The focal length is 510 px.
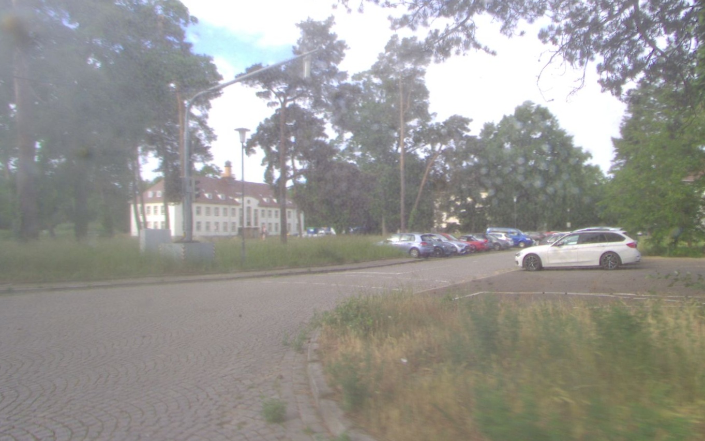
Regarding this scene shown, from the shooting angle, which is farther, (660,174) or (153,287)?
(660,174)

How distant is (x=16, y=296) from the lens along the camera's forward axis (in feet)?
43.3

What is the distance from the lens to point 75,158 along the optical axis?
886 inches

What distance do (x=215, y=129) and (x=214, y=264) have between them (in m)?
41.6

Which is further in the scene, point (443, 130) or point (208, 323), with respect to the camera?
point (443, 130)

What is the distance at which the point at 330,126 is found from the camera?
3641 cm

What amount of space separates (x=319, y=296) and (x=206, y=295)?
273 centimetres

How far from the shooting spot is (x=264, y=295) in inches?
487

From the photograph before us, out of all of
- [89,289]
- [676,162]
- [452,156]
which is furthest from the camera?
[452,156]

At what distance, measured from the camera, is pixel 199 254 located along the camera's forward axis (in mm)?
19594

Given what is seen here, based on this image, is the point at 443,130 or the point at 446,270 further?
the point at 443,130

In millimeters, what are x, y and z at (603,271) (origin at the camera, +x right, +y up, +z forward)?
(8893, -1738, 17217)

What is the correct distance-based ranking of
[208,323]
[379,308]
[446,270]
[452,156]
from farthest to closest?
[452,156] → [446,270] → [208,323] → [379,308]

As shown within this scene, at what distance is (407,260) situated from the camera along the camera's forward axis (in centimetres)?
2647

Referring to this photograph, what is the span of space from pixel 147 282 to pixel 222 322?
30.4 feet

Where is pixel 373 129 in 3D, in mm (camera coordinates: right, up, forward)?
(3379, 13439, 77968)

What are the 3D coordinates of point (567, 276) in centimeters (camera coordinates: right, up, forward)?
(692, -174, 1579)

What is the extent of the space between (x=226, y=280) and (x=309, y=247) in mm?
7606

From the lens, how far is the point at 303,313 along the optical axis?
9682 mm

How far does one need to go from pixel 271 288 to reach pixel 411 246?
1689cm

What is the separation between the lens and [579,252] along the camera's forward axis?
1817 cm

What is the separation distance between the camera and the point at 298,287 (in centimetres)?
1403

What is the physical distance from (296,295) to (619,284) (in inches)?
331
